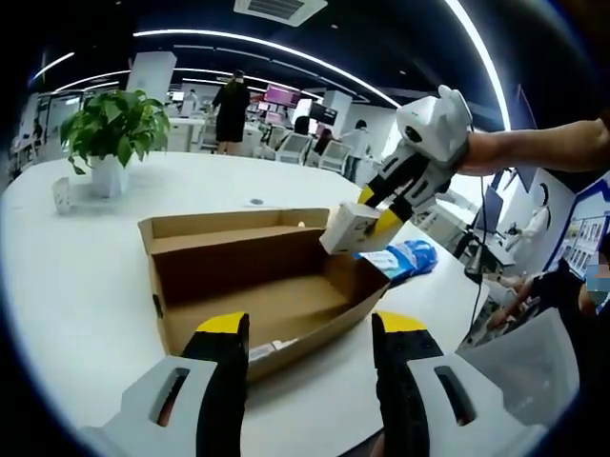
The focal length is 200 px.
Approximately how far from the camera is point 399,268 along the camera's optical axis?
16.82 inches

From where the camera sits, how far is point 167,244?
0.905ft

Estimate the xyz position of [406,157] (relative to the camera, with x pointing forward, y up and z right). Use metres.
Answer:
(0.224, 0.087, 0.118)

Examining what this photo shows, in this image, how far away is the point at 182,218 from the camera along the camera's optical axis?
1.049ft

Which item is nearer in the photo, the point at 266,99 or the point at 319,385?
the point at 319,385

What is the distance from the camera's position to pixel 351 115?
20.204 ft

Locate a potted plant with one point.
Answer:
[114,128]

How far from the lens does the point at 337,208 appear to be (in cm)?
74.0

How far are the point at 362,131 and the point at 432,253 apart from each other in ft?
11.299

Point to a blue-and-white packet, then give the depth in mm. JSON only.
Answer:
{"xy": [405, 259], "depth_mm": 466}

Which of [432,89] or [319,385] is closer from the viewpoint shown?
[319,385]

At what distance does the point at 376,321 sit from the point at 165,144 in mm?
652

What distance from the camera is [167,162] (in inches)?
26.54

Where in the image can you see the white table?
(76, 267)

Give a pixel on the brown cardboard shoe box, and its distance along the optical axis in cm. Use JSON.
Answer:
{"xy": [250, 286], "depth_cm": 29.9}

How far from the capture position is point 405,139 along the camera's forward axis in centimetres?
20.9

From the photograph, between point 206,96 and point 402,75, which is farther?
point 206,96

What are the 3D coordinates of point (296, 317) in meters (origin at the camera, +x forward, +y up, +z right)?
(0.274, -0.133, -0.023)

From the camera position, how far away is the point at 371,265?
29.8 cm

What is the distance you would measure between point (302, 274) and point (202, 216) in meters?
0.223

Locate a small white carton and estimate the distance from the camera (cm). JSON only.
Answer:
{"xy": [350, 227], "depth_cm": 22.2}

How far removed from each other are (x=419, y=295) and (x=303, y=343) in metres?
0.344
